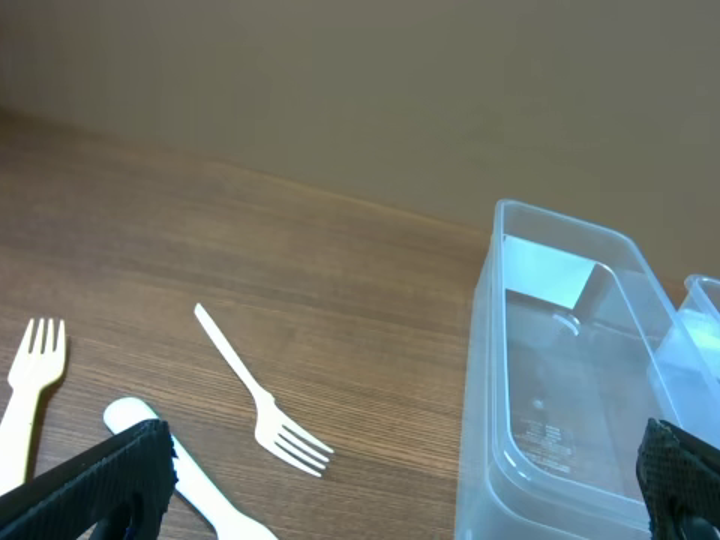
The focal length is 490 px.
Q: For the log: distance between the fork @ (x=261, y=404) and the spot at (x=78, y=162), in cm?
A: 39.6cm
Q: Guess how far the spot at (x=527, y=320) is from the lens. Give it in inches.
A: 18.1in
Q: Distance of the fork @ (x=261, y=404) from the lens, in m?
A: 0.317m
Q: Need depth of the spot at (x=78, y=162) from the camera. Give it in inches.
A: 22.0in
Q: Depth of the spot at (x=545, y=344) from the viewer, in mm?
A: 432mm
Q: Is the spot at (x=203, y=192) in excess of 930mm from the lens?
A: No
